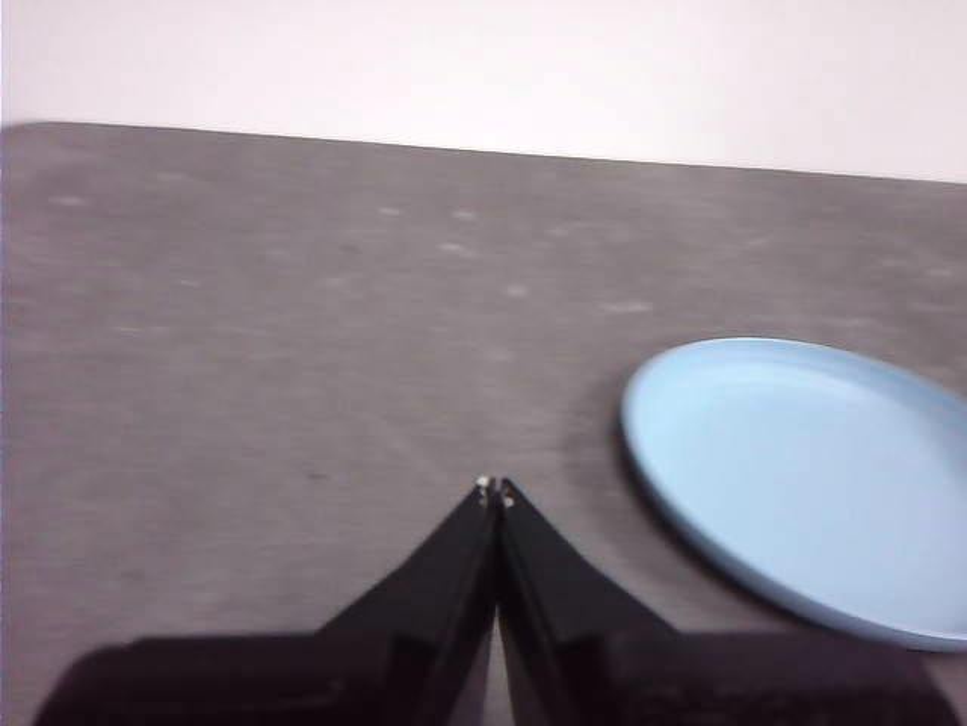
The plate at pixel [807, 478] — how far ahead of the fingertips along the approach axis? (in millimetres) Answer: The axial distance from the jaws to the plate at pixel [807, 478] is 182 millimetres.
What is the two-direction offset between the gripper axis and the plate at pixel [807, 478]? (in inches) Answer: In gripper coordinates, pointing the fingers straight at the plate at pixel [807, 478] calls for a shift of 6.0 inches right and 3.9 inches down.
